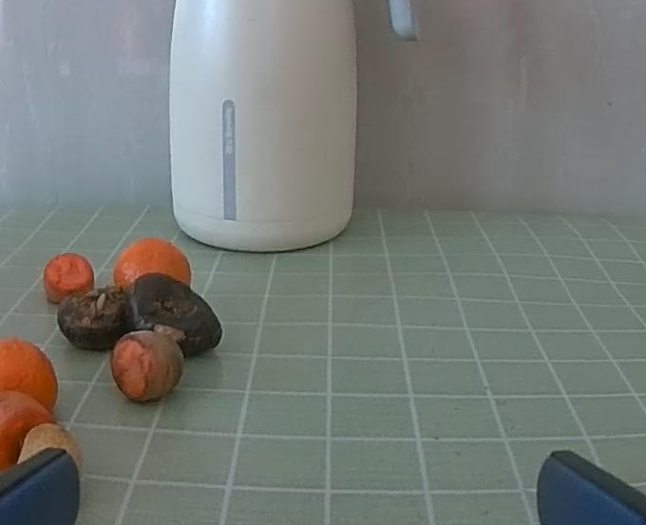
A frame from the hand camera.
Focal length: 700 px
Question: Find the distance between the white jug at (x=266, y=64) and the small fruits at (x=138, y=320).
Answer: Around 18.6 centimetres.

Question: Checking: how far is the tabletop at (x=613, y=329) from my camera right now?
Answer: Maybe 37.7 centimetres.

Question: Farther one, the white jug at (x=266, y=64) or the small fruits at (x=138, y=320)?
Answer: The white jug, I'd say.

Question: Give the depth of the point at (x=103, y=375) relative to the camera.
Answer: The point at (x=103, y=375) sits about 32.1 centimetres away.

Question: Quick one: the point at (x=228, y=322) or the point at (x=136, y=406), which is farther out from the camera?
Answer: The farther one is the point at (x=228, y=322).

Question: Between the tabletop at (x=613, y=329) and the point at (x=136, y=406), what's the distance?
Answer: Best guess: 26.0 centimetres.

